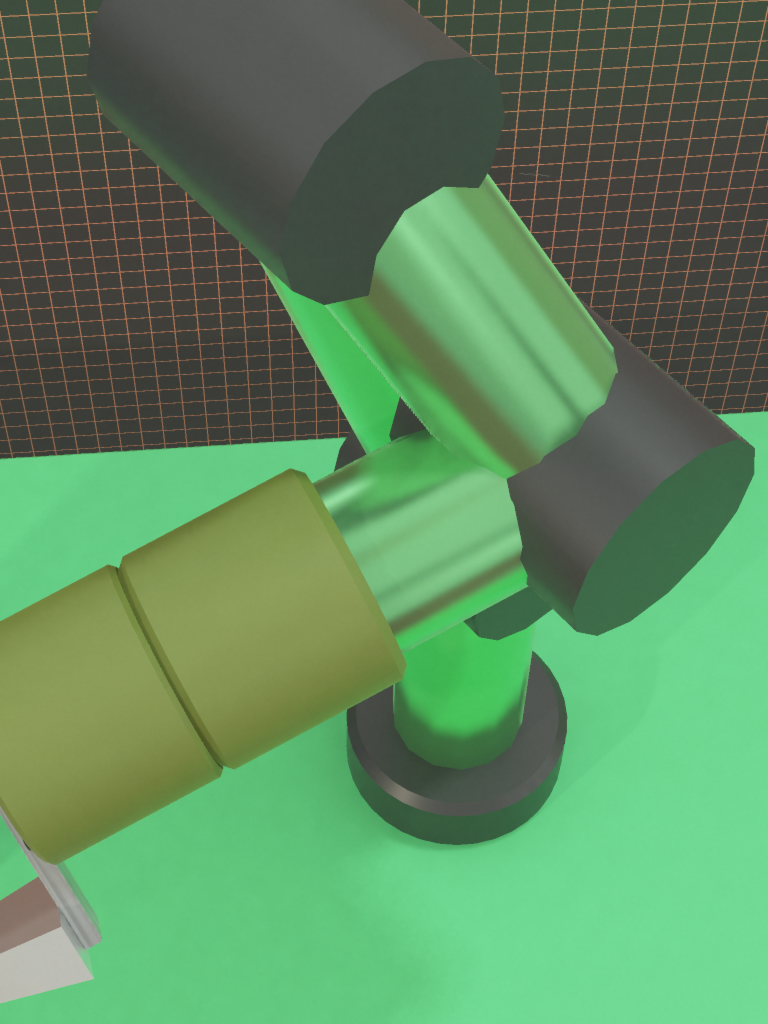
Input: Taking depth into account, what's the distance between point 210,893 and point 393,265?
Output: 41.8 centimeters
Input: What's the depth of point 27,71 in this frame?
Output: 99.6 centimeters
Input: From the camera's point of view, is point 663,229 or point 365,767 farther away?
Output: point 663,229
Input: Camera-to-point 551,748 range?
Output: 87.0 centimeters
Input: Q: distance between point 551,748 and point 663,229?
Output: 37.1 centimeters
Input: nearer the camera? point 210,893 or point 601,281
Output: point 210,893
